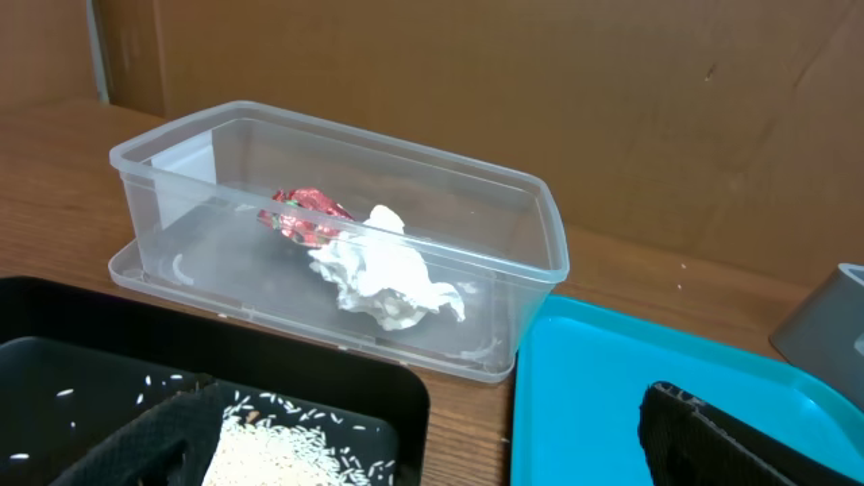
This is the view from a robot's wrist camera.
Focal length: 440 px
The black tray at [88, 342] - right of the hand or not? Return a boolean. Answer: False
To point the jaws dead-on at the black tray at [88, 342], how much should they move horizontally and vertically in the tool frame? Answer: Shift 8.4 inches to the left and 4.0 inches down.
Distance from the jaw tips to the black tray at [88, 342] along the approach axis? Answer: The black tray at [88, 342] is 5.7 inches ahead.
